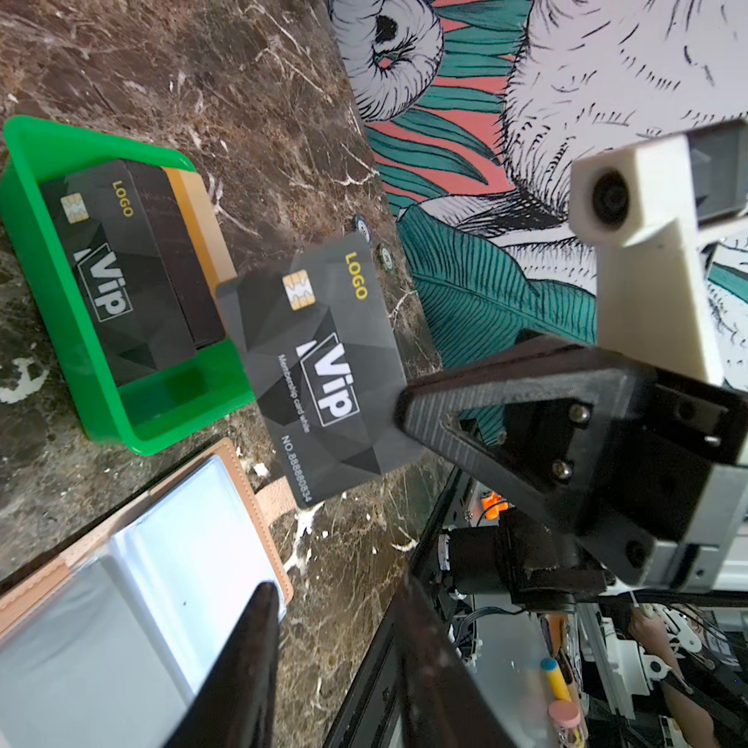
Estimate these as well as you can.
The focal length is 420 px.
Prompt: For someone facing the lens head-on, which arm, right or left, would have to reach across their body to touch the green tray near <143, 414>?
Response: Left.

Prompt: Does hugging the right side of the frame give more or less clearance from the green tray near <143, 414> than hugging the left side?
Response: More.

